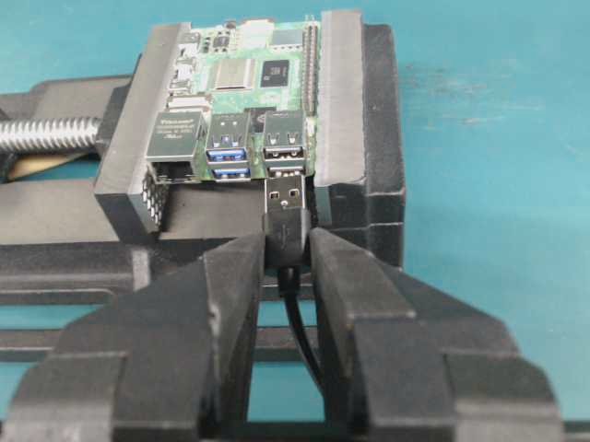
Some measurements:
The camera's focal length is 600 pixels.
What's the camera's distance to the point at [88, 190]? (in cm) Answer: 25.5cm
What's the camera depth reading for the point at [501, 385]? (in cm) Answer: 7.3cm
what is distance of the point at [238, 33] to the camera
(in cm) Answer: 26.6cm
